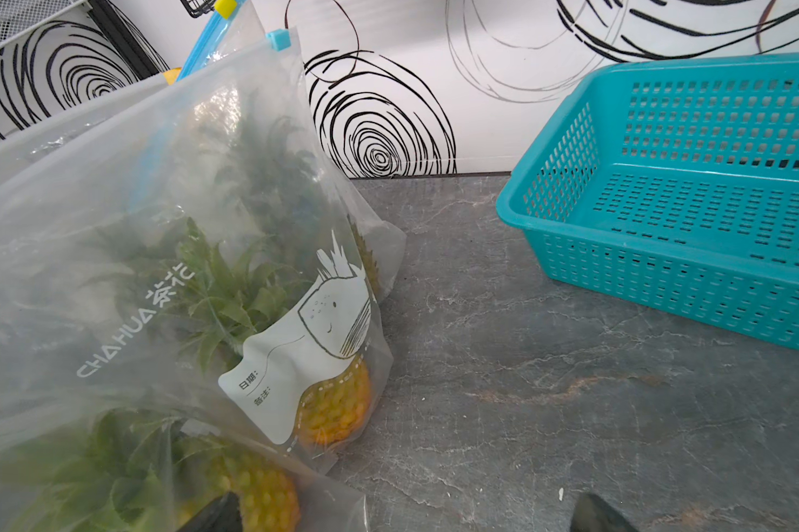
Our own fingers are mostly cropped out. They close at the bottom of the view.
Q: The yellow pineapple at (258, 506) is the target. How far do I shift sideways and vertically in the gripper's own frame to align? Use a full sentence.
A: The sideways and vertical offset from the gripper's axis to the yellow pineapple at (258, 506) is 11 centimetres left and 16 centimetres down.
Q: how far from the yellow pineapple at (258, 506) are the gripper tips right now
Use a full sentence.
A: Distance from the claw tips to the yellow pineapple at (258, 506) is estimated at 23 centimetres.
